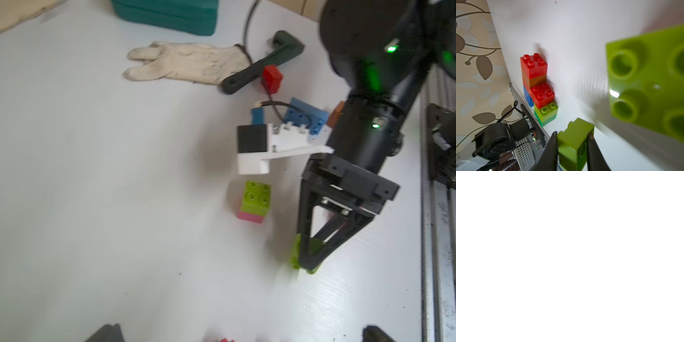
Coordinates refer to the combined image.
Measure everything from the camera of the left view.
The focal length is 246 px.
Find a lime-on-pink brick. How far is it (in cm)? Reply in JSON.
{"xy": [253, 202], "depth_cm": 28.0}
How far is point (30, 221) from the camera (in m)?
0.262
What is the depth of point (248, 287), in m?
0.272
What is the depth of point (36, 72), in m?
0.362
